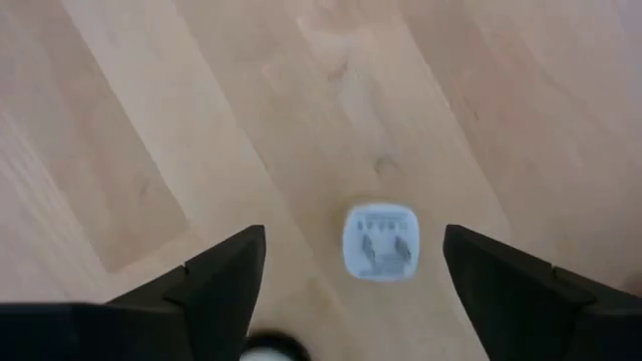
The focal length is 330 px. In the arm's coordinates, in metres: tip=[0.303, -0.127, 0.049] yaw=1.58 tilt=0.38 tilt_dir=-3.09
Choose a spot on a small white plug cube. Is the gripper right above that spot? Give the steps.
Small white plug cube: pixel (379, 241)
Going straight down, the gripper lands at: (347, 225)
Gap right in the picture ≈ 0.014 m
Gap up in the picture ≈ -0.007 m
Picture right, in the arm's axes = (cos(yaw), sin(yaw)) = (cos(1.58), sin(1.58)) = (-0.009, 1.000)
Picture up, in the arm's axes = (-sin(yaw), cos(yaw)) = (-1.000, -0.009)
Move = gap right * picture right + gap up * picture up = 0.014 * (-0.009, 1.000) + (-0.007) * (-1.000, -0.009) = (0.007, 0.014) m
Goal = tip + move = (0.303, -0.127) + (0.007, 0.014) = (0.310, -0.113) m
Length of the move = sqrt(0.007^2 + 0.014^2) = 0.016 m
Lined up (within 0.02 m)? 0.016 < 0.02, so yes
